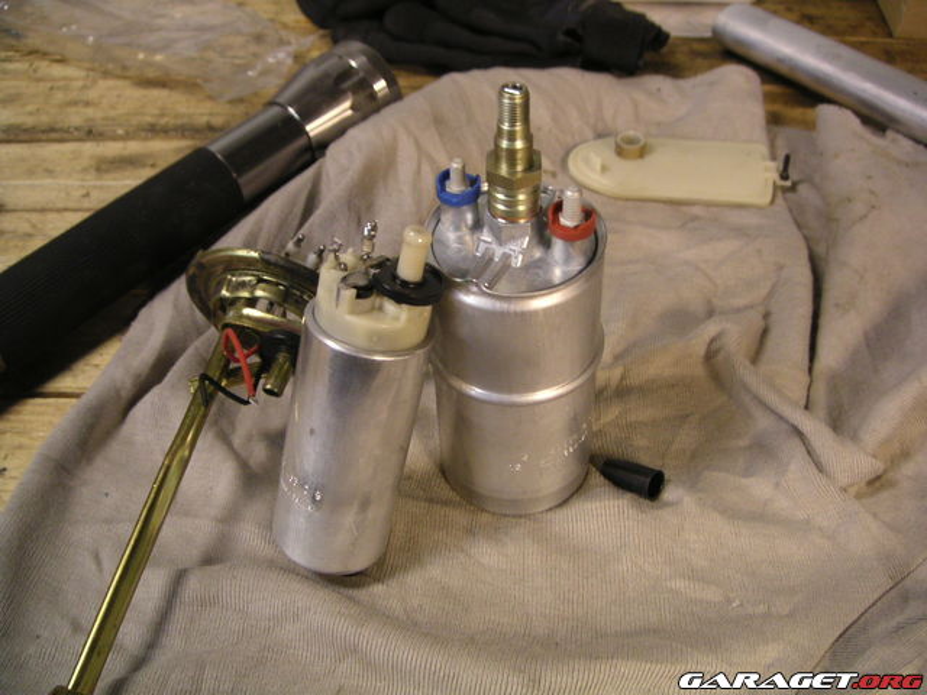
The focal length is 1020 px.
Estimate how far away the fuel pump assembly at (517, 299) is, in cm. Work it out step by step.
Endpoints: (514, 81), (522, 516)
Real size ≈ 15.2 cm
Size in the image = √((522 − 514)² + (516 − 81)²) = 435 px
Depth = focal length × real size ÷ size in the image = 1020 × 15.2 ÷ 435 = 35.6 cm
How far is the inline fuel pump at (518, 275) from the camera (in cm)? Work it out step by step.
Endpoints: (518, 83), (518, 516)
Real size ≈ 15.1 cm
Size in the image = 516 − 83 = 433 px
Depth = focal length × real size ÷ size in the image = 1020 × 15.1 ÷ 433 = 35.6 cm
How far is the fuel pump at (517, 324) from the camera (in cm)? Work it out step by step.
Endpoints: (514, 81), (522, 514)
Real size ≈ 15.1 cm
Size in the image = √((522 − 514)² + (514 − 81)²) = 433 px
Depth = focal length × real size ÷ size in the image = 1020 × 15.1 ÷ 433 = 35.6 cm
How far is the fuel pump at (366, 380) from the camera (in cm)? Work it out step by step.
Endpoints: (407, 227), (344, 575)
Real size ≈ 12.1 cm
Size in the image = √((407 − 344)² + (575 − 227)²) = 354 px
Depth = focal length × real size ÷ size in the image = 1020 × 12.1 ÷ 354 = 34.9 cm
